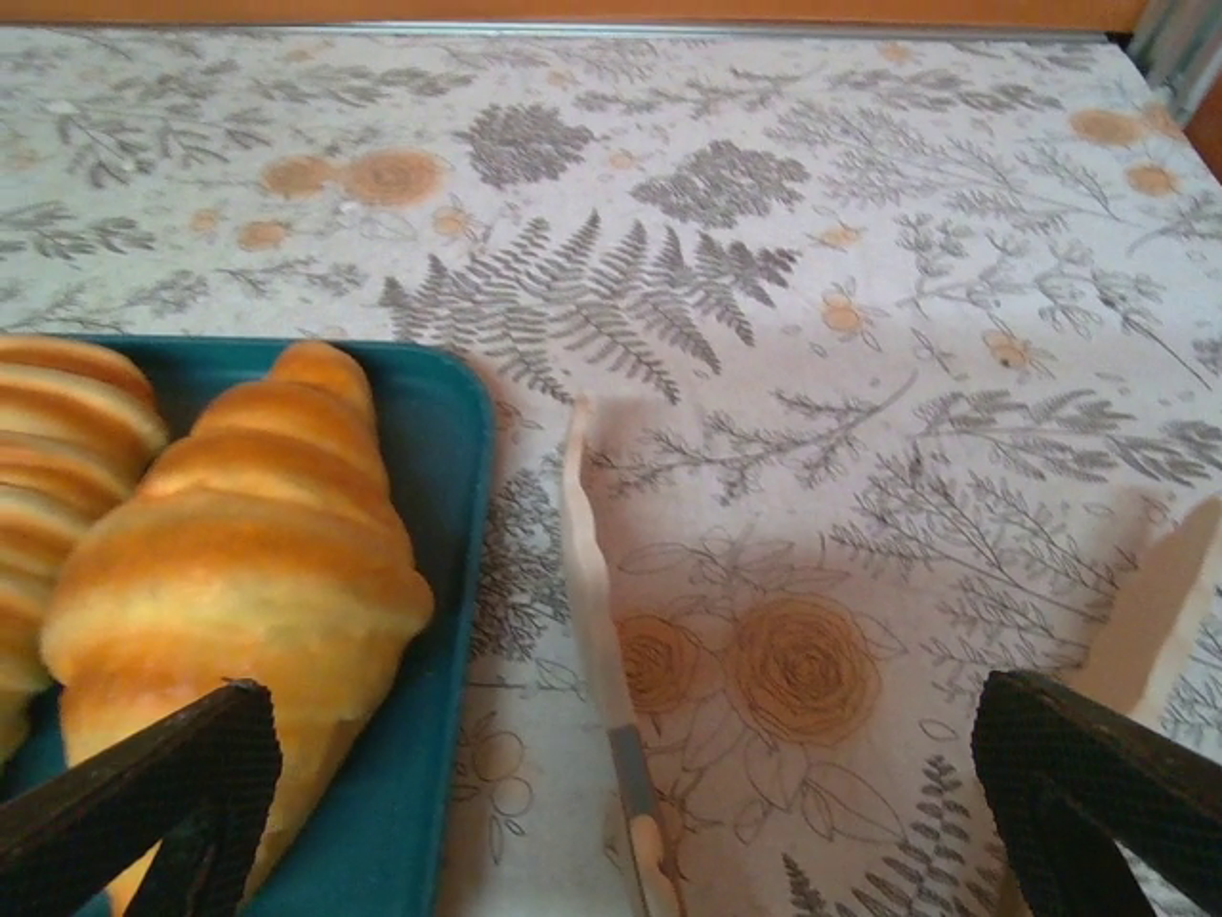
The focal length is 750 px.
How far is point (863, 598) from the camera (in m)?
0.202
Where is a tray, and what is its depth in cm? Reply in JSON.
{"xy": [367, 854], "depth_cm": 16.2}
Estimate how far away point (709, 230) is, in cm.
29.0
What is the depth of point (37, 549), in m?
0.168
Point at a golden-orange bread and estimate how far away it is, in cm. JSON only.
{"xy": [256, 558], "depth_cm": 14.8}
